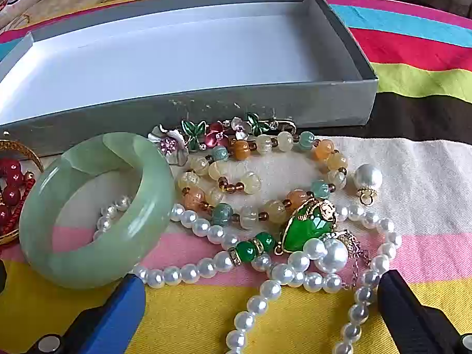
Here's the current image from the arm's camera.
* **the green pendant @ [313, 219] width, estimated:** 0.5 in.
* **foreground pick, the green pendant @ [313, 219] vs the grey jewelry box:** The green pendant.
